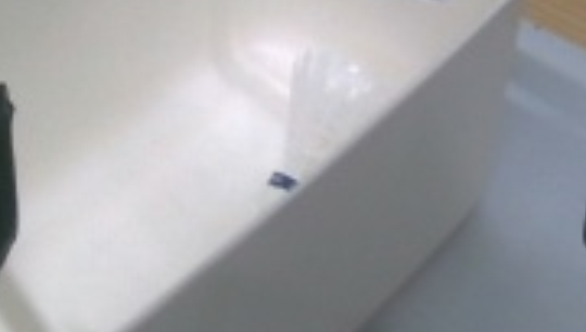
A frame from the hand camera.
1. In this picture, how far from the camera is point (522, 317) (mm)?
308 mm
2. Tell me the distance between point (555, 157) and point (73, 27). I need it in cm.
23.8 cm
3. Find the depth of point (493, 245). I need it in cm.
32.7 cm
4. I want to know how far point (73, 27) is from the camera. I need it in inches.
12.8 in
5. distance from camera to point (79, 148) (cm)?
36.3 cm
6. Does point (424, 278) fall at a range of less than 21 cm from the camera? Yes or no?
no
